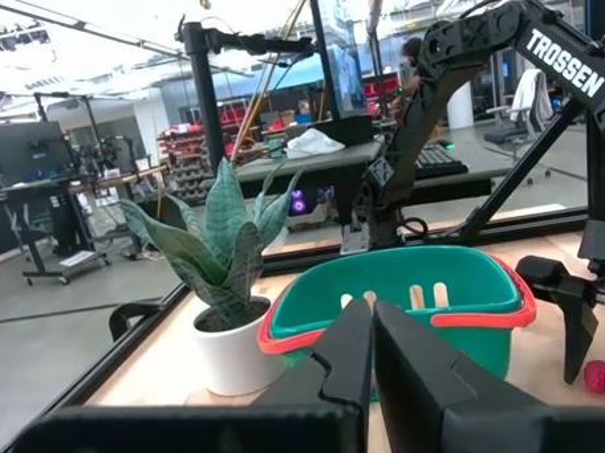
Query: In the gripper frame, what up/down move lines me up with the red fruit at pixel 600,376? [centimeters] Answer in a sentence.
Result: The up/down offset of the red fruit at pixel 600,376 from the tool axis, in the end effector's frame, is 17.7 cm down.
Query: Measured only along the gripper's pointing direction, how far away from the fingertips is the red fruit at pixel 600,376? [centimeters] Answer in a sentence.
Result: The along-axis distance from the fingertips to the red fruit at pixel 600,376 works out to 20.7 cm.
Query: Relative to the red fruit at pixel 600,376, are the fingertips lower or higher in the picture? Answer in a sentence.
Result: In the picture, the fingertips appear higher than the red fruit at pixel 600,376.
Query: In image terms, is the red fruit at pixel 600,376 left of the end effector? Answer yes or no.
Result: no
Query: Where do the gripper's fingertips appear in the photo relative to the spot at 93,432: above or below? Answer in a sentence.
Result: The gripper's fingertips appear above the spot at 93,432 in the photo.
